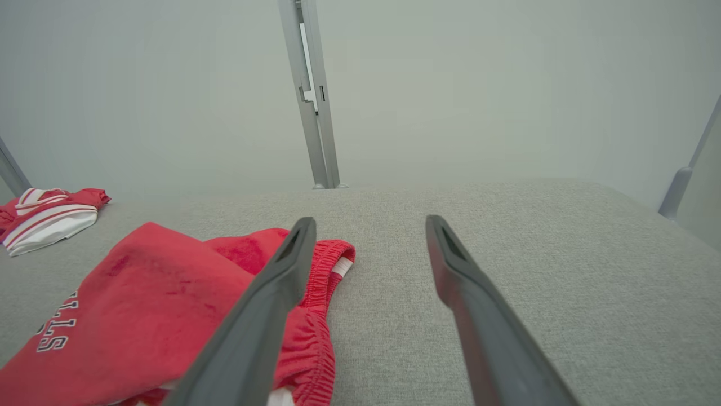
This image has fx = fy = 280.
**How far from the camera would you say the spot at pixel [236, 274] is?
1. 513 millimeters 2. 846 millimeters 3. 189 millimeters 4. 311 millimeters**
3

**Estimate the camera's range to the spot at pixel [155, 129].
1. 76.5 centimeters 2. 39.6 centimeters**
1

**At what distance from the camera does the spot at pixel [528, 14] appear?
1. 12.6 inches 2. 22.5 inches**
2

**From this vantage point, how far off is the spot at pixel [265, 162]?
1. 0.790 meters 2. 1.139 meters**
1

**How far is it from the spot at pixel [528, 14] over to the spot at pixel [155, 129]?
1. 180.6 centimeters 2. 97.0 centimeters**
2

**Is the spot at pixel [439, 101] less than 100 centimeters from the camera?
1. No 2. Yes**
2

